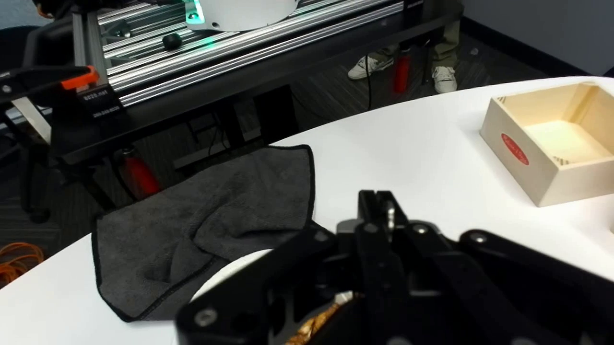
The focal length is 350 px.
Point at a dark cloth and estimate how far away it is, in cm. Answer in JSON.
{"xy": [237, 209], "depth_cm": 38.5}
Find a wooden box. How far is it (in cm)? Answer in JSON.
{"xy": [547, 132], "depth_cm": 46.5}
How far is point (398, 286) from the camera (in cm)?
9.0
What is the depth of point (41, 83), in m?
0.415
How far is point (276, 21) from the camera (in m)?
0.553
